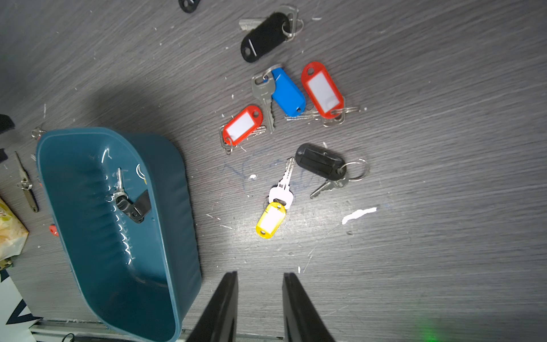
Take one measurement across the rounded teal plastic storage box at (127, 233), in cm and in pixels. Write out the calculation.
Real span ≈ 15.9 cm
Edge pixels: (62, 244), (193, 223)
Span in the image = √((193 − 62)² + (244 − 223)²) = 133 px
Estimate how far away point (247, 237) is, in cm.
23.9
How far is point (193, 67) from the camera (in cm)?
20.5
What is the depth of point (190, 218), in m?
0.237
